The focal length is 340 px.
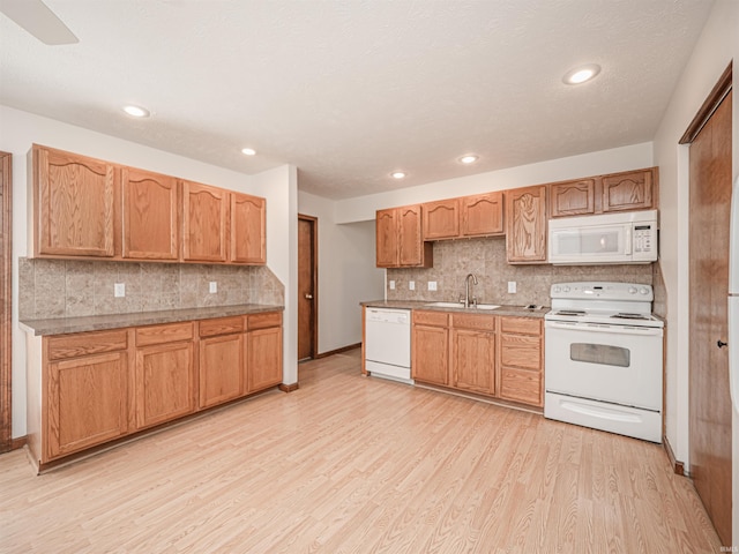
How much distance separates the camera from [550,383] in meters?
2.90

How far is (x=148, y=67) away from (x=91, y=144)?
1331mm

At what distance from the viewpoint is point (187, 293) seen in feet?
11.3

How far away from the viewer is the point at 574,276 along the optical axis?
3359 millimetres

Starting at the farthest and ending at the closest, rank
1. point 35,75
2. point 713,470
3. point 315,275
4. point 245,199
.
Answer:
point 315,275 → point 245,199 → point 35,75 → point 713,470

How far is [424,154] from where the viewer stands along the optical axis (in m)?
3.31

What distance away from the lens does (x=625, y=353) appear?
2.59 m

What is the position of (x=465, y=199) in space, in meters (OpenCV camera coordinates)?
(1.08, -0.87, 3.76)

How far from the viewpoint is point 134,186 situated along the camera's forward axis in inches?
108

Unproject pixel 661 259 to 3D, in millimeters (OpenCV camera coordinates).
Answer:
(2272, -139, 2619)

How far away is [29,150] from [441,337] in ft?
12.4

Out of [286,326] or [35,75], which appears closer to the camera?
[35,75]

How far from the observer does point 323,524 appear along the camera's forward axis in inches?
66.2

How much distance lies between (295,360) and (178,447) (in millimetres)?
1407

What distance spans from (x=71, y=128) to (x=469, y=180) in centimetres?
381

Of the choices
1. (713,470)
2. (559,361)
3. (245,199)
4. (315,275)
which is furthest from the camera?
(315,275)

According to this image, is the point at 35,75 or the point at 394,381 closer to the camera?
the point at 35,75

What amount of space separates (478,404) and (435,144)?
2.51 m

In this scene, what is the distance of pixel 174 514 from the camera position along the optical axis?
5.76 feet

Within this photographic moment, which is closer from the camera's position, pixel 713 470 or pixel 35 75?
pixel 713 470

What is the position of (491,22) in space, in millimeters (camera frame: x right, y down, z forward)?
(577, -1206, 1592)

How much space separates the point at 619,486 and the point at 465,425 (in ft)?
3.52

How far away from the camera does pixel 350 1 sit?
1468mm
